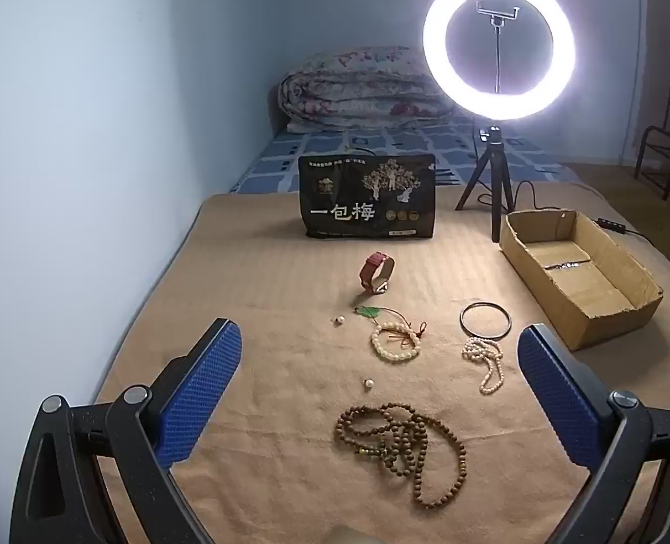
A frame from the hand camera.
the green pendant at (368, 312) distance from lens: 46cm
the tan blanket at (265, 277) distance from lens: 54cm
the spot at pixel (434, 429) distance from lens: 31cm
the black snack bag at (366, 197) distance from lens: 57cm
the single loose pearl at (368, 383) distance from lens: 36cm
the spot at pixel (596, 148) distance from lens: 162cm
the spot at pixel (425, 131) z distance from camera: 119cm
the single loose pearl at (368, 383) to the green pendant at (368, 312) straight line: 12cm
